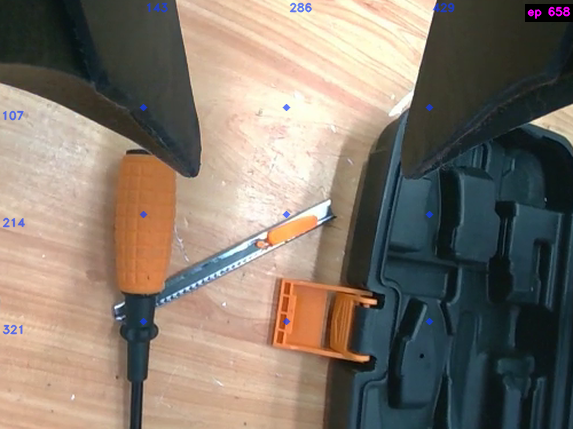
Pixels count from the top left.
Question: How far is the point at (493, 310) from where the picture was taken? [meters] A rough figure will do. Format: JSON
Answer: {"result_m": 0.27}

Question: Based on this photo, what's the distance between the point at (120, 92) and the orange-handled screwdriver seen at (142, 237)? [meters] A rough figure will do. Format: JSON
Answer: {"result_m": 0.12}

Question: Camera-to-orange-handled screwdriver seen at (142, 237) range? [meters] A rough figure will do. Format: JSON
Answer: {"result_m": 0.19}

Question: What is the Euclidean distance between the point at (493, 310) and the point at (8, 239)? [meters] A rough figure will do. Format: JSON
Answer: {"result_m": 0.27}

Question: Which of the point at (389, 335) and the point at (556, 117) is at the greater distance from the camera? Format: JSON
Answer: {"result": "point at (556, 117)"}

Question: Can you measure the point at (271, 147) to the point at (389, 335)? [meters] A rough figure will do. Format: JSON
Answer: {"result_m": 0.12}

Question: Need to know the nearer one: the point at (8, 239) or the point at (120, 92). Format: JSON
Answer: {"result": "point at (120, 92)"}

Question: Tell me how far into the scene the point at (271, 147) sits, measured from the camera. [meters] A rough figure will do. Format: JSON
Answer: {"result_m": 0.24}

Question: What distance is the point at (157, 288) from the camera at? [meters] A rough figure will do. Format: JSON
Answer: {"result_m": 0.20}

